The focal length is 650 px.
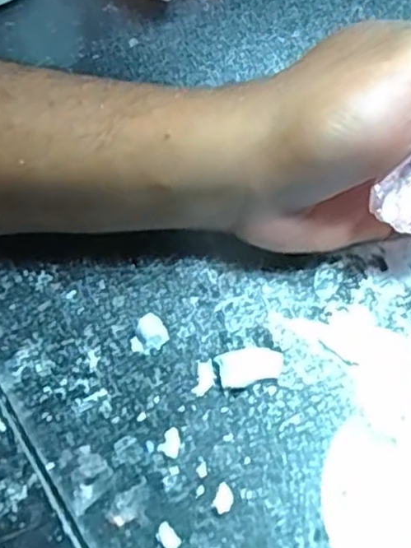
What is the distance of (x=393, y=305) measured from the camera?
0.239 metres

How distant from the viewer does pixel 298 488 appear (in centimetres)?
21.5

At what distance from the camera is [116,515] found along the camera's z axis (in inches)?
8.65

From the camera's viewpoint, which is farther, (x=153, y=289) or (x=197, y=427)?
(x=153, y=289)

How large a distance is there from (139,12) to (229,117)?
16.1 cm

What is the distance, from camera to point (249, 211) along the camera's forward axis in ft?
0.719

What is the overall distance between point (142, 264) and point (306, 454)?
91 mm

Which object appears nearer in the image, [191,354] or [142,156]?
[142,156]

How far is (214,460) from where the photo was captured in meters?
0.222

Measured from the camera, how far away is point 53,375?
241 millimetres

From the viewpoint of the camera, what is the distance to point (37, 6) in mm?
343

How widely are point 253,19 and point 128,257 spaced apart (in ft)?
0.492

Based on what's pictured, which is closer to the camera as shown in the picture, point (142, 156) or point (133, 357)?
point (142, 156)

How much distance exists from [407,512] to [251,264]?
0.312 feet

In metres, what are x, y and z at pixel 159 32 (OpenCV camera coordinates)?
(-0.024, -0.124, 0.321)

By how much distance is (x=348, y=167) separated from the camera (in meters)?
0.198

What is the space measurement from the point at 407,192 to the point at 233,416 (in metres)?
0.093

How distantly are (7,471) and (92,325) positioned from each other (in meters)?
0.051

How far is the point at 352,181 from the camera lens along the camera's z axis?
0.206 meters

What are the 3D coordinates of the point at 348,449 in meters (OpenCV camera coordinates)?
(0.046, 0.054, 0.219)

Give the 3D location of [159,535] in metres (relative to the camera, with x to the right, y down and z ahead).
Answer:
(-0.013, 0.074, 0.214)
